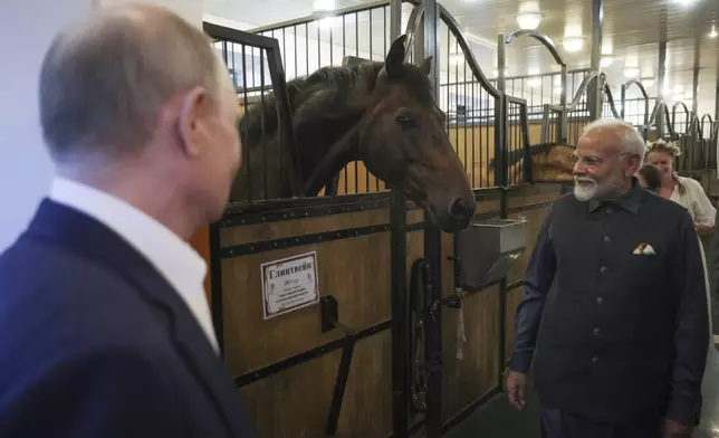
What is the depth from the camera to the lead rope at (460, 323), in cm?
281.2
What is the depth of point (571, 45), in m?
6.68
